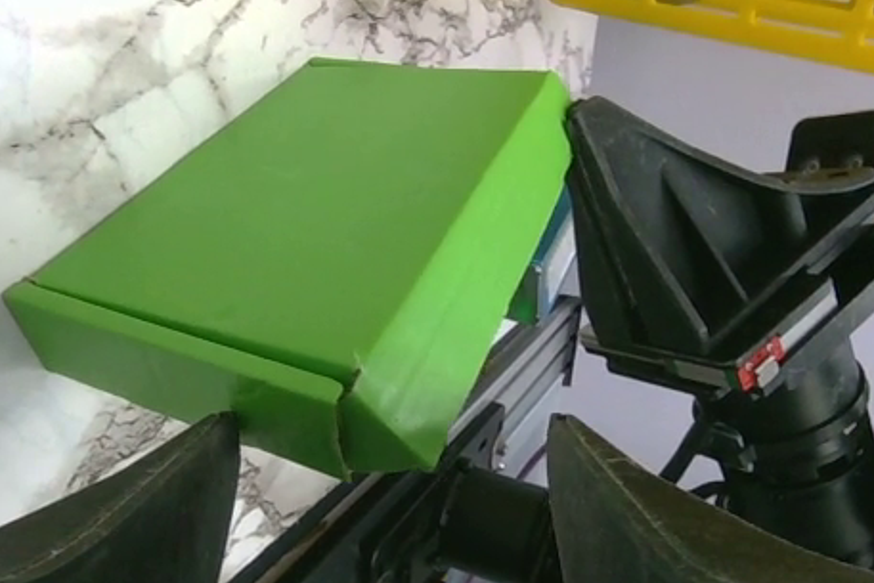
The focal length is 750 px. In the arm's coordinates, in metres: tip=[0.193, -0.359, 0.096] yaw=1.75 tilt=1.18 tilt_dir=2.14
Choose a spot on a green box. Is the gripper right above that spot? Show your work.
Green box: pixel (312, 280)
Where the gripper would land: (78, 348)
Error right in the picture ≈ 0.009 m
Error up in the picture ≈ 0.026 m
Picture right, in the arm's axes = (cos(yaw), sin(yaw)) = (cos(1.75), sin(1.75)) = (-0.178, 0.984)
Picture up, in the arm's axes = (-sin(yaw), cos(yaw)) = (-0.984, -0.178)
Move = error right · picture right + error up · picture up = 0.009 · (-0.178, 0.984) + 0.026 · (-0.984, -0.178) = (-0.027, 0.004) m
Target = tip + move = (0.193, -0.359) + (-0.027, 0.004) = (0.166, -0.355) m
Length of the move = √((-0.027)² + 0.004²) = 0.027 m
Lined up (within 0.02 m)? 0.027 ≥ 0.02, so no
